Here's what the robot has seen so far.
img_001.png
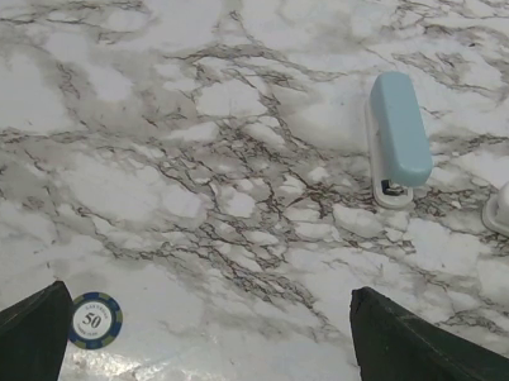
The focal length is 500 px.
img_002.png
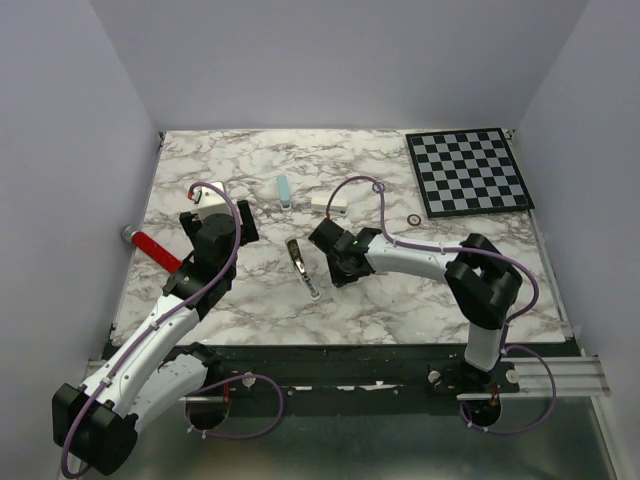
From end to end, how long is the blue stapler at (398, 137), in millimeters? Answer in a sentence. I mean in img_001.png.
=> I'd put the blue stapler at (398, 137) at 107 mm.
